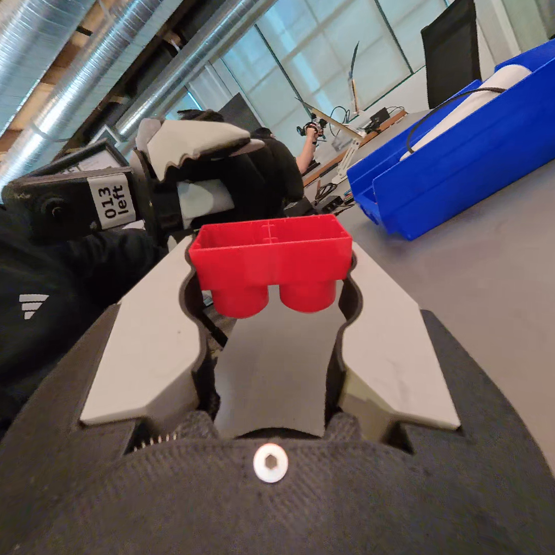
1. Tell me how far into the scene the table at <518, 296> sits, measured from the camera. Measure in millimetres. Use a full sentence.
Relative to the camera, the table at <518, 296> sits at a depth of 220mm.
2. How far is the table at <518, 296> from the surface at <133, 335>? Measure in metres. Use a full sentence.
In the real scene, the table at <518, 296> and the surface at <133, 335> are separated by 0.262m, point to point.
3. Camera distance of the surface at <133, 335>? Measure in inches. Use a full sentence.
The surface at <133, 335> appears at a camera distance of 3.1in.
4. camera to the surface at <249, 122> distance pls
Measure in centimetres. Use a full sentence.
The surface at <249, 122> is at a depth of 347.5cm.
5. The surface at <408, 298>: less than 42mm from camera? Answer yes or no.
no
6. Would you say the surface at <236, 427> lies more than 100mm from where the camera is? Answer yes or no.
yes
